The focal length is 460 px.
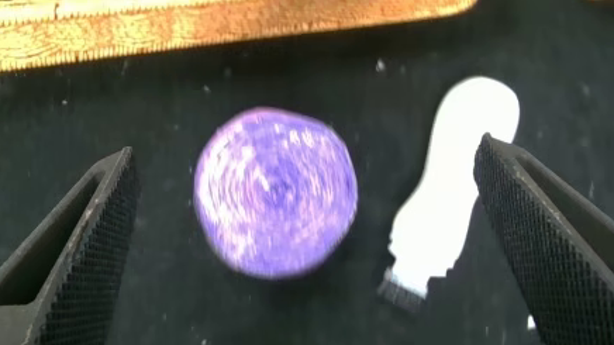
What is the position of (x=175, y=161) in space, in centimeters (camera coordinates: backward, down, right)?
(-26.8, -0.7, -7.9)

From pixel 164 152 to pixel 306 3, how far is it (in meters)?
0.119

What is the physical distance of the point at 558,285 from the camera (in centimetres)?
9.1

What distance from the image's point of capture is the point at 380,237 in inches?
11.51

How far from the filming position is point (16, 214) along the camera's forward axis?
9.65 inches

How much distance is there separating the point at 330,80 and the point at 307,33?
1.35 inches

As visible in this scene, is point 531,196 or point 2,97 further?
point 2,97

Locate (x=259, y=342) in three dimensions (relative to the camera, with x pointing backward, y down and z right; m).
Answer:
(-0.269, 0.101, -0.028)

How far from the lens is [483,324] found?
0.300 meters

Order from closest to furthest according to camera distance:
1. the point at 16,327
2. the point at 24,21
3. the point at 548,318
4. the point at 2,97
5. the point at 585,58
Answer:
the point at 16,327 → the point at 548,318 → the point at 24,21 → the point at 2,97 → the point at 585,58

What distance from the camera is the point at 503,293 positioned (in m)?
0.306

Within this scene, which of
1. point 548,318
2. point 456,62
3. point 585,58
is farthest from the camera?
point 585,58

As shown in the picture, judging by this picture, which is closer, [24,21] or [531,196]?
[531,196]

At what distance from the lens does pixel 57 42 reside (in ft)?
0.775

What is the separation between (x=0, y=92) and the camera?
0.249m

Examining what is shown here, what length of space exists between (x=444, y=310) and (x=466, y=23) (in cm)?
19.2

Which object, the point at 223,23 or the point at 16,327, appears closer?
the point at 16,327

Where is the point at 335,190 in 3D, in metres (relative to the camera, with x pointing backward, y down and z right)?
(-0.175, 0.007, 0.011)

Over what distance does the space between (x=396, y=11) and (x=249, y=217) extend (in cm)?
19.1

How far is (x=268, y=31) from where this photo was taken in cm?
28.0

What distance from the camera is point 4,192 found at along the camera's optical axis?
245mm

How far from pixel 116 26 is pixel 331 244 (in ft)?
0.525

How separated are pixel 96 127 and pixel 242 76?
0.093 m
